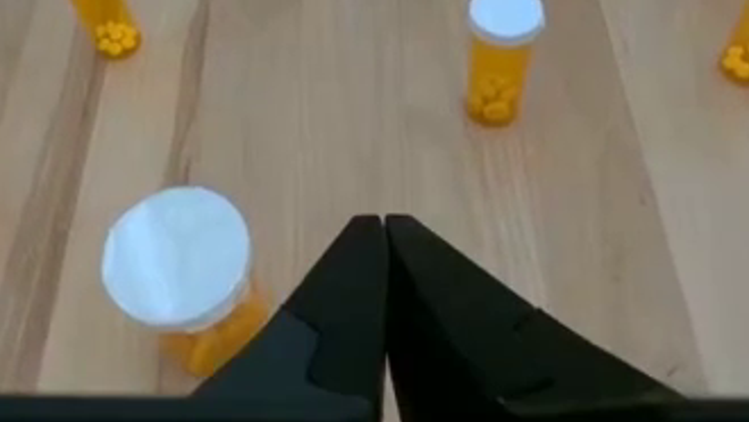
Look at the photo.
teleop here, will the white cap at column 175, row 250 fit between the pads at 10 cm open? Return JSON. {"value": true}
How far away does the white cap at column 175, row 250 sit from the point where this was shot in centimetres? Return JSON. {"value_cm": 21.9}
